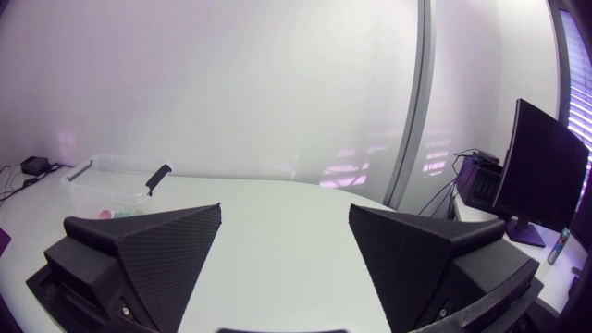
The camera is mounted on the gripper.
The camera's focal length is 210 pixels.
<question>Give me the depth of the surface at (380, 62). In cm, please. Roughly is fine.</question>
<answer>76 cm</answer>
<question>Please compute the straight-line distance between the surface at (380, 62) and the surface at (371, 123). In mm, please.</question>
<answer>270 mm</answer>
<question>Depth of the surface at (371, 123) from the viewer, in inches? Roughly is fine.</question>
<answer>34 in</answer>
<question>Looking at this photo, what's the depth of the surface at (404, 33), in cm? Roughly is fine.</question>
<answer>73 cm</answer>
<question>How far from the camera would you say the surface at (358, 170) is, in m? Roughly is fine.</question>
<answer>0.92 m</answer>
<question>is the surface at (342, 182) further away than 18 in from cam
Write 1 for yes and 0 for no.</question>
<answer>1</answer>
